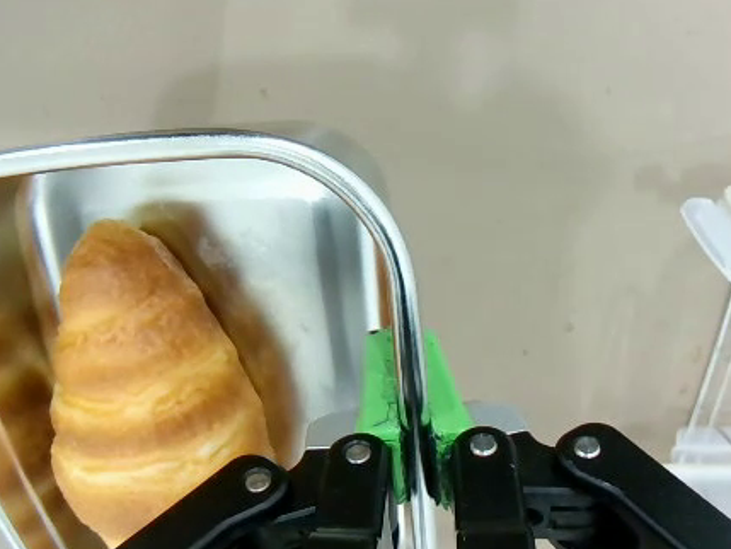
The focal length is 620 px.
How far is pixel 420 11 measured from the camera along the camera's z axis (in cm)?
27.4

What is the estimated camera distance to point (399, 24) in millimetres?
277

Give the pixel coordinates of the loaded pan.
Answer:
(138, 142)

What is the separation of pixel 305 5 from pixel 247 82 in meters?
0.05

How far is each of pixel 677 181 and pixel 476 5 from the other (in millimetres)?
135

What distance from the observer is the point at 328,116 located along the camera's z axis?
29.2 cm

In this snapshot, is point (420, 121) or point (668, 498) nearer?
point (668, 498)

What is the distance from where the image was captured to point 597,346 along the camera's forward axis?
0.32 metres

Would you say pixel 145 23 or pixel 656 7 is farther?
pixel 145 23

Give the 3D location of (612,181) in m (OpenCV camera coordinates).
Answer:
(0.122, -0.046, 0.289)

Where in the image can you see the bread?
[145, 365]

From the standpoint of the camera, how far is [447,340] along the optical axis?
0.32 m

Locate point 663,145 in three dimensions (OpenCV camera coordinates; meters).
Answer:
(0.148, -0.064, 0.281)

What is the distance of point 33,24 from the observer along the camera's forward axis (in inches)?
11.44

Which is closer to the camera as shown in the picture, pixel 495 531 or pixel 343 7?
pixel 495 531

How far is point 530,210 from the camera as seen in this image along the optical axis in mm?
297

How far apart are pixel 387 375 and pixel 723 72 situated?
25.1 cm

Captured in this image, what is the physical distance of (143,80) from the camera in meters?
0.29

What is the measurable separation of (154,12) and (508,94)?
0.18 m
